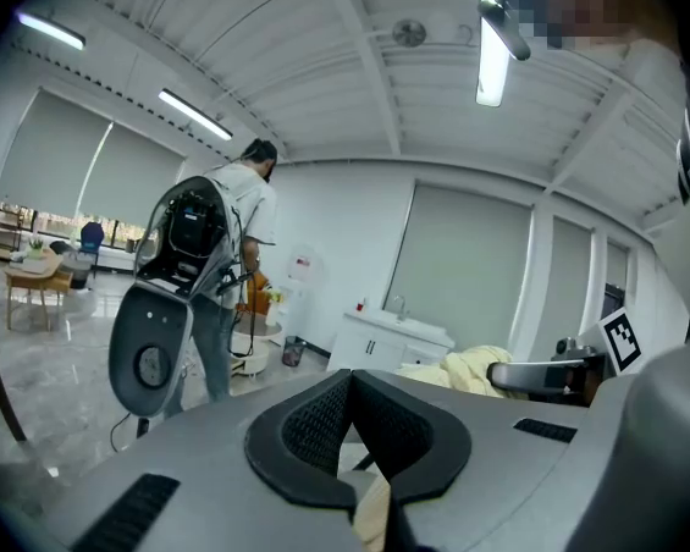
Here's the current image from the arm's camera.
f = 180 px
**Question:** Find out if the garment near (470, 365) is farther than 30 cm from the camera
**Answer:** no

**Question:** How far is the point at (330, 192) from me, looking through this camera, in cm? Answer in a sentence.
**Answer:** The picture puts the point at (330, 192) at a depth of 255 cm.

**Question:** Between the point at (377, 329) and the point at (290, 283), which is nearer the lens? Answer in a sentence.
**Answer:** Of the point at (377, 329) and the point at (290, 283), the one nearer the lens is the point at (377, 329).

**Question:** Camera-wise, the point at (430, 337) or the point at (331, 343), which is closer? Answer in a sentence.
**Answer:** Between the point at (430, 337) and the point at (331, 343), the one that comes first in depth is the point at (430, 337).

